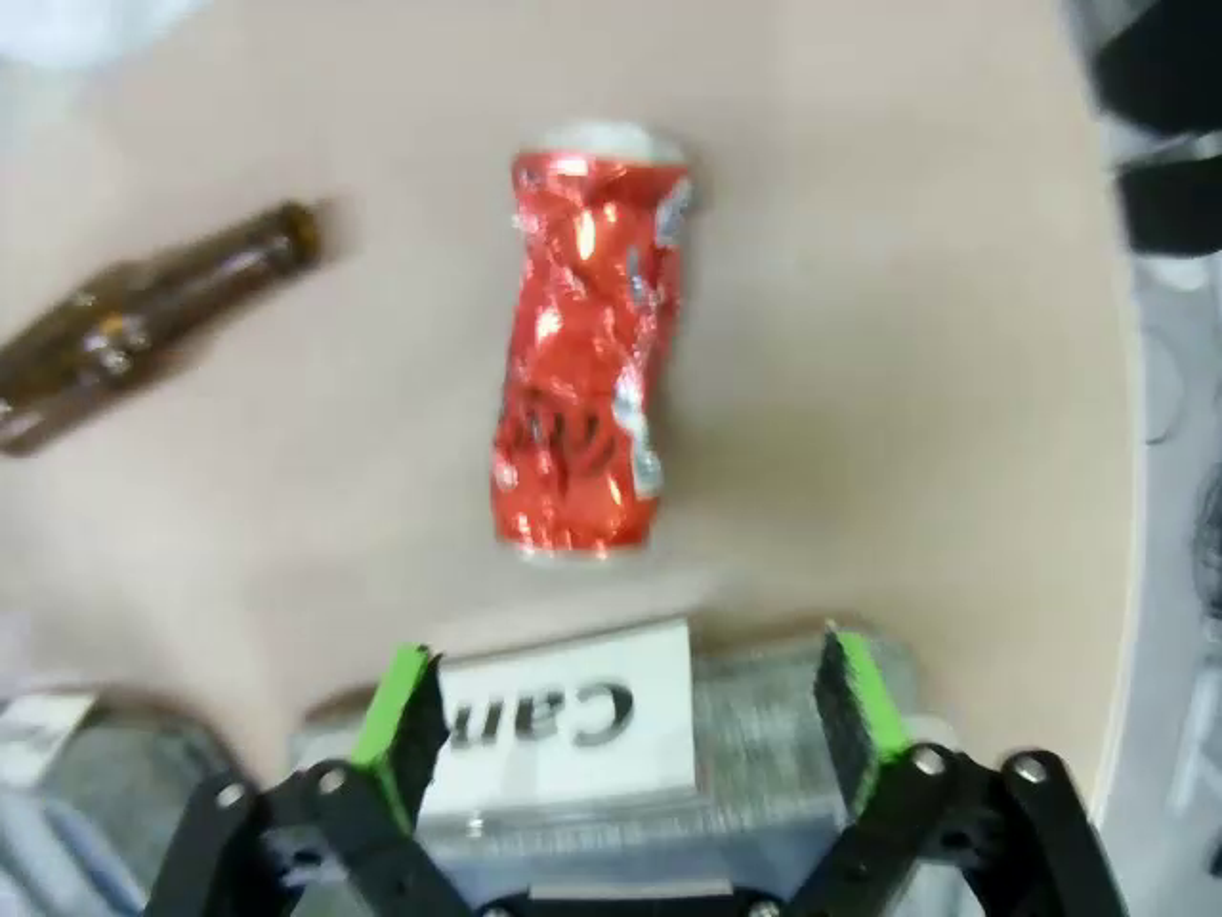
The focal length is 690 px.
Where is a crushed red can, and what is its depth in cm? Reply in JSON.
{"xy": [600, 190], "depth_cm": 18.0}
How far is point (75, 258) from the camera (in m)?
0.25
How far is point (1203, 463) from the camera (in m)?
0.94
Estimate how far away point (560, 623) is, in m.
0.27
